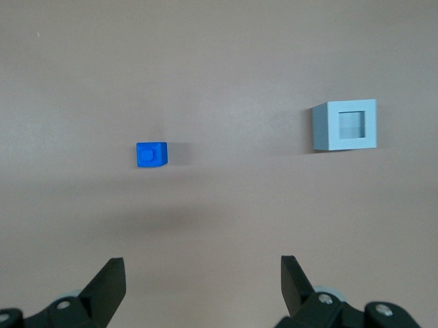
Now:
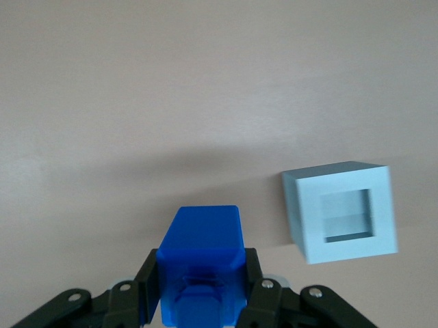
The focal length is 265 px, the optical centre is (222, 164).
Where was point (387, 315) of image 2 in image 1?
[365, 203]
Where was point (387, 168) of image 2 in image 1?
[375, 100]
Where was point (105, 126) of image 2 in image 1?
[206, 67]
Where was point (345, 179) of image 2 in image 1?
[353, 104]
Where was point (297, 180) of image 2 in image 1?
[327, 102]
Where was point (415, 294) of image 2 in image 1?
[382, 191]
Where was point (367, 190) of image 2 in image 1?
[364, 112]
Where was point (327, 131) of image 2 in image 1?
[341, 85]
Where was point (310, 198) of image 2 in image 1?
[333, 113]
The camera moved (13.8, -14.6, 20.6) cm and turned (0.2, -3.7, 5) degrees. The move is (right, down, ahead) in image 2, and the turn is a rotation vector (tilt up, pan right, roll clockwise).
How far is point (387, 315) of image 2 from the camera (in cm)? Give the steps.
Match in image 1: (365, 203)
Lens distortion: small
With the camera's turn undone = (365, 203) rotated by (-0.2, 3.7, -5) degrees = (391, 192)
Shift in y = 192 - 315 = -123 px
Pixels from centre = 192 - 164 = 28 px
Depth = (focal length * move down - pixels from centre * move ahead) / shift = (265 * (-14.6) - 28 * 20.6) / (-123) = (-3869 - 576.8) / (-123) = -4445.8 / (-123) = 36.1 cm
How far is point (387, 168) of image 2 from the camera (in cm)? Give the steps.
Match in image 1: (375, 100)
Lens distortion: small
With the camera's turn undone = (375, 100) rotated by (-0.2, 3.7, -5) degrees = (392, 84)
Shift in y = 84 - 168 = -84 px
Pixels from centre = 84 - 164 = -80 px
Depth = (focal length * move down - pixels from centre * move ahead) / shift = (265 * (-14.6) - (-80) * 20.6) / (-84) = (-3869 - (-1648)) / (-84) = -2221 / (-84) = 26.4 cm
